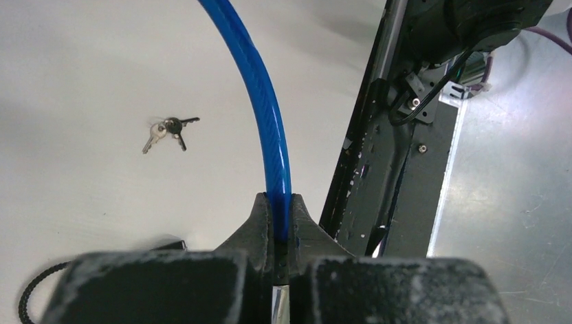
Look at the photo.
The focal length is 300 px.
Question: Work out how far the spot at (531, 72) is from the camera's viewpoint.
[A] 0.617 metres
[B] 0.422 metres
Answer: [B] 0.422 metres

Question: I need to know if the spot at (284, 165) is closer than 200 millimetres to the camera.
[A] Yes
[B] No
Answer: [A] Yes

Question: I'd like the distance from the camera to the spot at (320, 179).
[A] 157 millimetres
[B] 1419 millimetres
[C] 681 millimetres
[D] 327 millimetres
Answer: [D] 327 millimetres

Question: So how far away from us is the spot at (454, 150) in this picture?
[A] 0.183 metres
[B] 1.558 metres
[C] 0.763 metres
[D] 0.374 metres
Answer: [D] 0.374 metres

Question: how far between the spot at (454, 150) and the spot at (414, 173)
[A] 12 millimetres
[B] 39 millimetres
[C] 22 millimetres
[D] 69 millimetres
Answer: [D] 69 millimetres

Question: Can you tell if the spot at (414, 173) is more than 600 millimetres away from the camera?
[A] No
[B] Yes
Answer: [A] No

